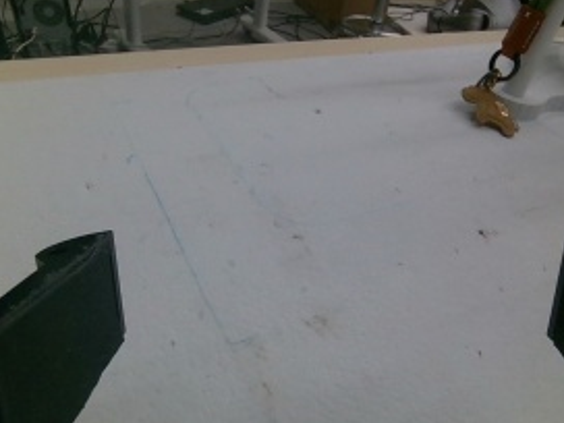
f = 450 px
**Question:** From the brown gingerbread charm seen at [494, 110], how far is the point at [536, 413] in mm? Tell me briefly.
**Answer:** approx 262 mm

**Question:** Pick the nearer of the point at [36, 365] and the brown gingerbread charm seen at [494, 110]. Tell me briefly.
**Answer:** The point at [36, 365] sits closer.

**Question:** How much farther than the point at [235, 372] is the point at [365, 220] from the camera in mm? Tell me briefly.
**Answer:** Close to 82 mm.

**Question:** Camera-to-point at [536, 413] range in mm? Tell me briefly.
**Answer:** Looks like 185 mm.

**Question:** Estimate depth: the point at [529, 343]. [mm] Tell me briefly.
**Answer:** Around 212 mm.

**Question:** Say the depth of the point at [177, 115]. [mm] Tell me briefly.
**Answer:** Approximately 325 mm.

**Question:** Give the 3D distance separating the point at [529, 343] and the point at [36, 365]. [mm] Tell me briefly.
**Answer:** Looks like 220 mm.

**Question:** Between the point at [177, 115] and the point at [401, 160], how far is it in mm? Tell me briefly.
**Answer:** ~163 mm

